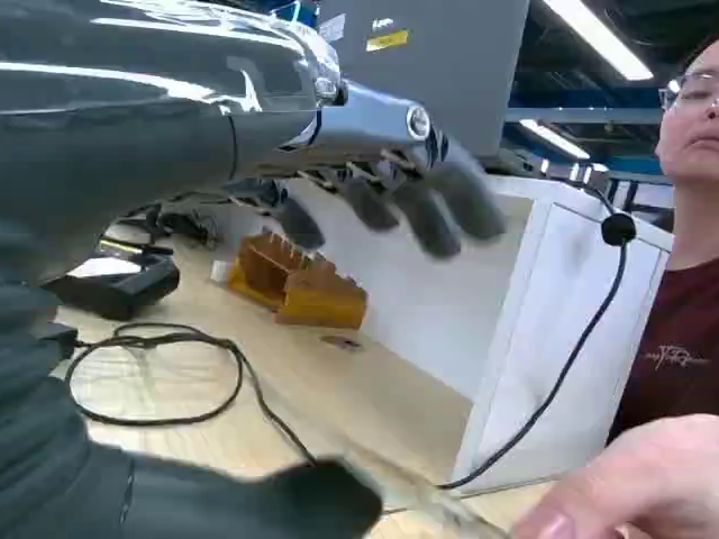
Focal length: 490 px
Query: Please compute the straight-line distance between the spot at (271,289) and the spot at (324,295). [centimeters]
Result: 12.7 cm
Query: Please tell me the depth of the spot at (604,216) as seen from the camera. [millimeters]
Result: 411 mm
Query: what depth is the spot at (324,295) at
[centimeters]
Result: 80.5 cm
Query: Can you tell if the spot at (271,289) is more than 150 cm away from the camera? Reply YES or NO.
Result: NO
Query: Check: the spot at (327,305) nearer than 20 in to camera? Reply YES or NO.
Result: NO
